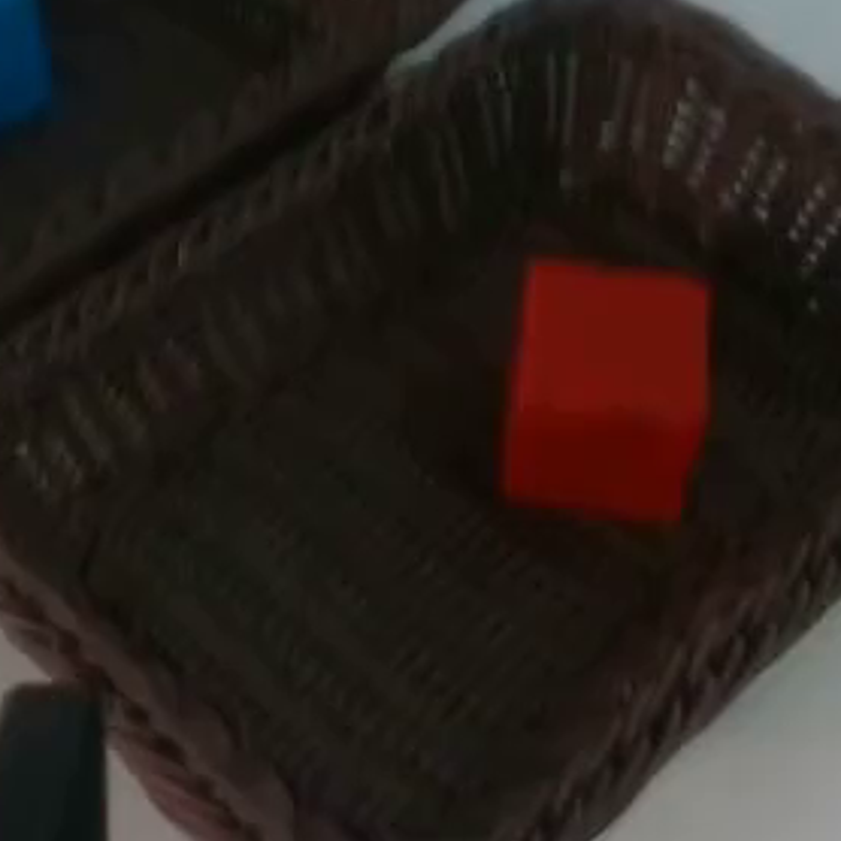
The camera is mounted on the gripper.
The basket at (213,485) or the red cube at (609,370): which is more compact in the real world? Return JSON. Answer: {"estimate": "red cube"}
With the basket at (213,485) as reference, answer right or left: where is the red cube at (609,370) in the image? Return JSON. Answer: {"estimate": "right"}
